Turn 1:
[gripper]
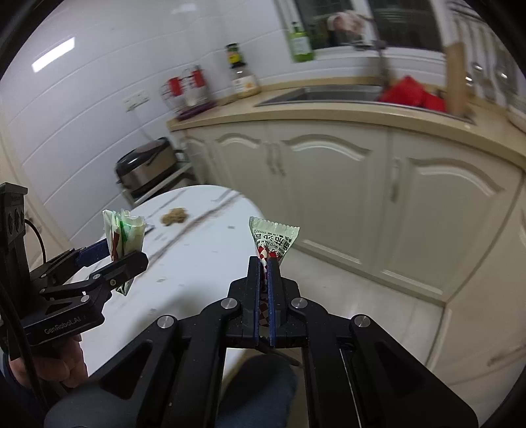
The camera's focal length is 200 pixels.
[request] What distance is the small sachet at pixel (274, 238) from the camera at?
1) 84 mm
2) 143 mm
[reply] 2)
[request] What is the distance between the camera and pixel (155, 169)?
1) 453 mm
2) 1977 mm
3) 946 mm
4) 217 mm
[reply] 3)
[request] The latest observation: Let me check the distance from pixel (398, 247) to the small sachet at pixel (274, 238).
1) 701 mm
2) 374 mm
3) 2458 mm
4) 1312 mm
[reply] 1)
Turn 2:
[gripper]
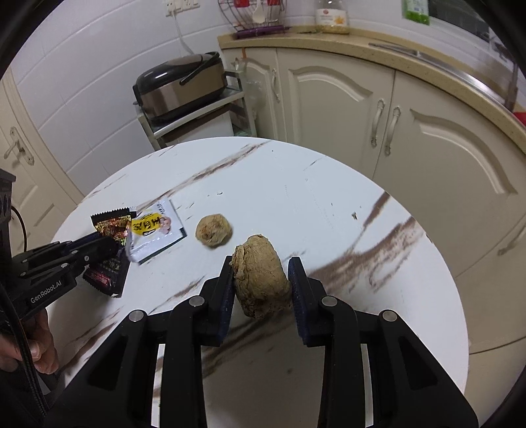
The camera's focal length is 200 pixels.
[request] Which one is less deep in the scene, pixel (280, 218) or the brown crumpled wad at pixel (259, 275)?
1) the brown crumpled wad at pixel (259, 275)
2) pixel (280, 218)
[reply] 1)
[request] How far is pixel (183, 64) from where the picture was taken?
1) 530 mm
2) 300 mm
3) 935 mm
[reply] 1)
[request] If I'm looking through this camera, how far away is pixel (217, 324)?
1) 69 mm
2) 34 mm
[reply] 1)
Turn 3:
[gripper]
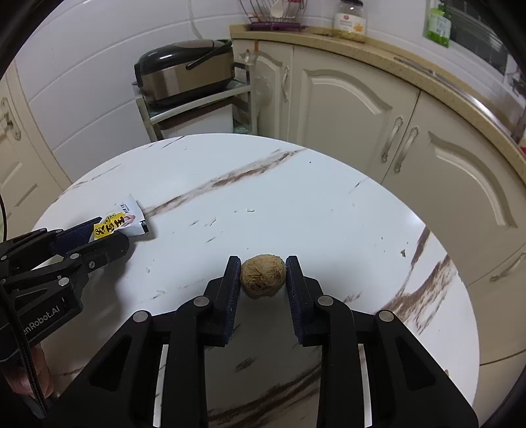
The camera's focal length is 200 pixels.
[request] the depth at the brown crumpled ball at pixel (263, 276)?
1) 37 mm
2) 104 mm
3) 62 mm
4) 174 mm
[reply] 2)
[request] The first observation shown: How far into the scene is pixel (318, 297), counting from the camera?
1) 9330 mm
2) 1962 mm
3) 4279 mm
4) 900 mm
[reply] 4)
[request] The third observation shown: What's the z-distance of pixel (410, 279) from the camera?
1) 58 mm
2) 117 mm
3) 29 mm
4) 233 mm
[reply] 2)
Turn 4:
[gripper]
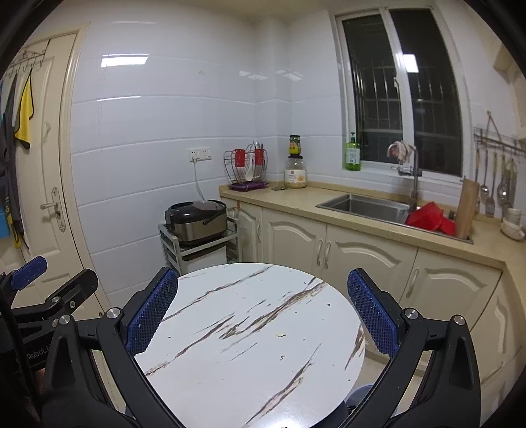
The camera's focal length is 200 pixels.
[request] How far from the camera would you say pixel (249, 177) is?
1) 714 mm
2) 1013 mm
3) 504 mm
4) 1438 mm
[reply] 4)
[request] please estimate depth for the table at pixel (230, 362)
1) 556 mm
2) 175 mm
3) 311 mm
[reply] 3)
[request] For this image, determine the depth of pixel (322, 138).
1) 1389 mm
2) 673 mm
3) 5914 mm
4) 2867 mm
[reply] 1)
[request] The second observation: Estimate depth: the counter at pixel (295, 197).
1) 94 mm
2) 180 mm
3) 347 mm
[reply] 2)
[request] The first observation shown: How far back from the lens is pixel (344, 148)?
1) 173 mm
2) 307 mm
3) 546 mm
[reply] 3)
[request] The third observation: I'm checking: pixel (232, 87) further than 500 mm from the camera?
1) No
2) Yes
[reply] 2)
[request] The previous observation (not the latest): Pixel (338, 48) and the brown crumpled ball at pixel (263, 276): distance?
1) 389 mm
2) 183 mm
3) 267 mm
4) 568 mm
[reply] 4)
